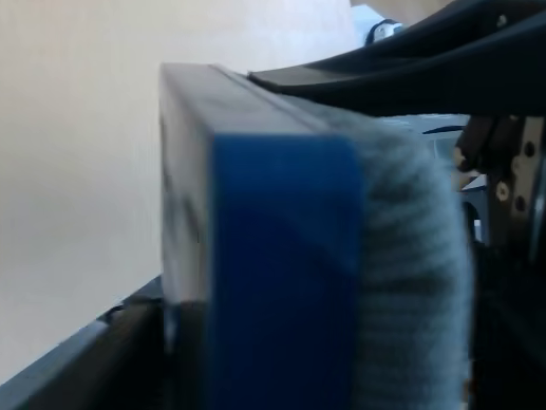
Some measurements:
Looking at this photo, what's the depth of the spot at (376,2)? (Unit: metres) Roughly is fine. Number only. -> 2.46
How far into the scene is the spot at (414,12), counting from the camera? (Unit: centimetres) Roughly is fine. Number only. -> 278
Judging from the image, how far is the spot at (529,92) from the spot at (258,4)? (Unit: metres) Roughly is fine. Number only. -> 0.54
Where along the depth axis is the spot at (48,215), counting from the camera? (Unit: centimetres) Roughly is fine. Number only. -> 43
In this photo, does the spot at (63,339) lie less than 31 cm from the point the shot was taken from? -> no
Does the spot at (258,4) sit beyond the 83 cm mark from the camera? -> no
